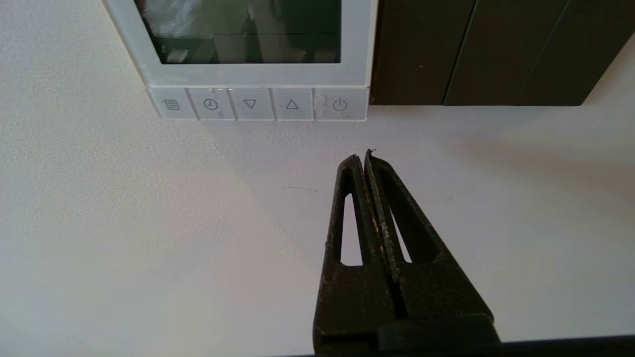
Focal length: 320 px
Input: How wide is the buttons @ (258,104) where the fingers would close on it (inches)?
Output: About 0.6 inches.
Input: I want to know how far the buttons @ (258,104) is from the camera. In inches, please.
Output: About 4.8 inches.
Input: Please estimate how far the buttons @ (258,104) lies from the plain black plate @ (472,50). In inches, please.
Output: About 3.1 inches.
